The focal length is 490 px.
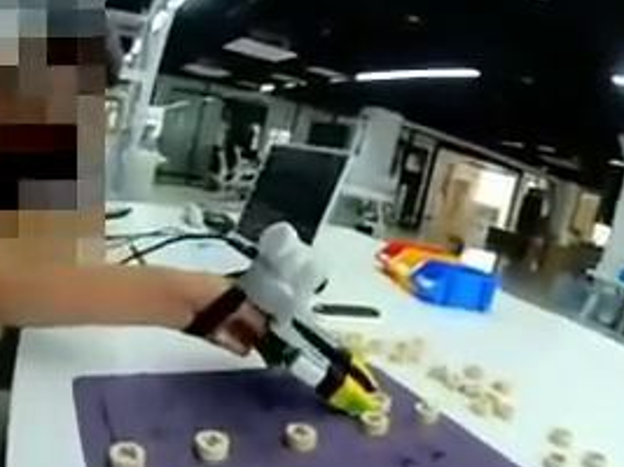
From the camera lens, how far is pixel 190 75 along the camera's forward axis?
18.837ft

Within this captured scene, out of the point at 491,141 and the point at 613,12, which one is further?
the point at 491,141

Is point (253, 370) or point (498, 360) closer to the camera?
point (253, 370)

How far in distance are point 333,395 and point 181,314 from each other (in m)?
0.167

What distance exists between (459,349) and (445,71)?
4.884 meters

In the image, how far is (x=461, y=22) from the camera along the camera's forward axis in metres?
3.869

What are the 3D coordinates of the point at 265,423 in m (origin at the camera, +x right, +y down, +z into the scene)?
(-0.046, 0.167, 0.414)

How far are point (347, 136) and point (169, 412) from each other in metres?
5.261

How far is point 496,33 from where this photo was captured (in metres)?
3.845

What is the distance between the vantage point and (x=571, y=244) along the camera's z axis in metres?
4.952

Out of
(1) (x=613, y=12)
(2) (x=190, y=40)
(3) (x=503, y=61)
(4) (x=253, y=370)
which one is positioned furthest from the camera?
(2) (x=190, y=40)

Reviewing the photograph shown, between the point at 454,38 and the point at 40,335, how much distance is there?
4.502 metres

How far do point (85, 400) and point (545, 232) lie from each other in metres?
5.457

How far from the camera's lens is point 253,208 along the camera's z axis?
3.647ft

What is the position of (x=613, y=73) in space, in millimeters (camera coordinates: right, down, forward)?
(2545, -1540, 3603)

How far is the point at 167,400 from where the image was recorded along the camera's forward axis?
0.422 m

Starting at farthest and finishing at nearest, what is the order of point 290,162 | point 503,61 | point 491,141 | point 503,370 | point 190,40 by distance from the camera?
point 190,40 > point 491,141 > point 503,61 > point 290,162 > point 503,370

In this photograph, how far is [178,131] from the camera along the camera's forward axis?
5.616 metres

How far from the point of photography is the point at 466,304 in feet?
3.307

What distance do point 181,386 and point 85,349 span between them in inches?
5.11

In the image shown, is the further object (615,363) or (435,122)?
(435,122)

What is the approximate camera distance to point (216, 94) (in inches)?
225.57

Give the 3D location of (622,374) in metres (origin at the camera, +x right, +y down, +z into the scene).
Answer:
(0.565, 0.247, 0.742)
